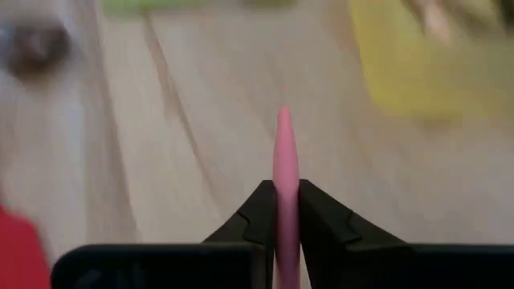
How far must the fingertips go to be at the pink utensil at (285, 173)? 1.1 centimetres.
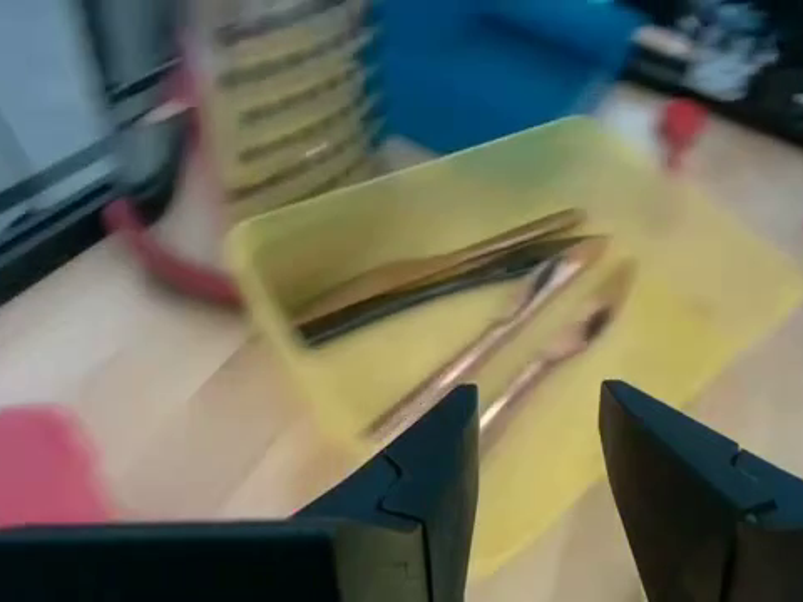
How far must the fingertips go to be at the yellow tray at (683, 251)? 27.5 centimetres.
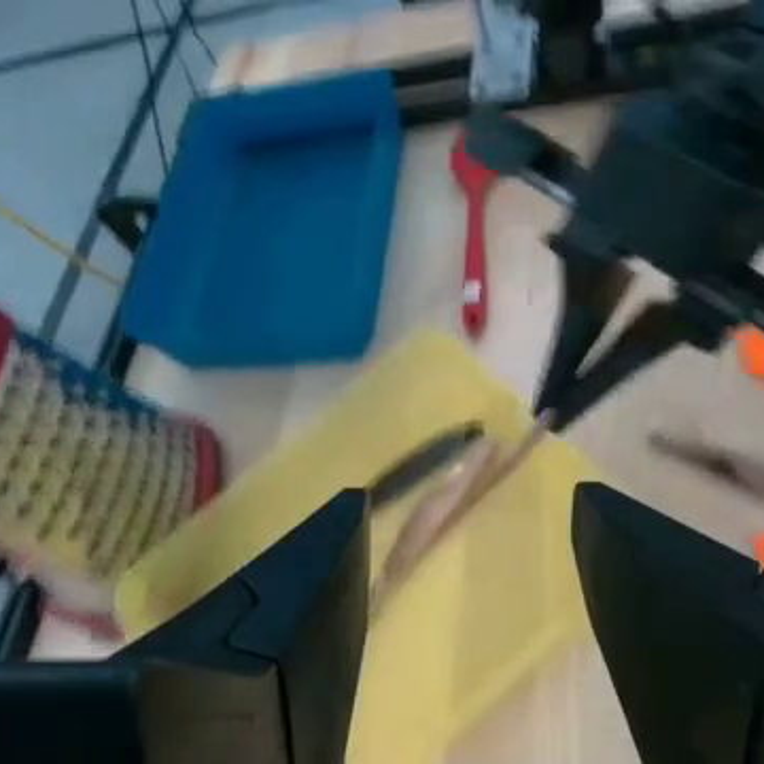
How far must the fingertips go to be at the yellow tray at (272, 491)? 34.1 centimetres.
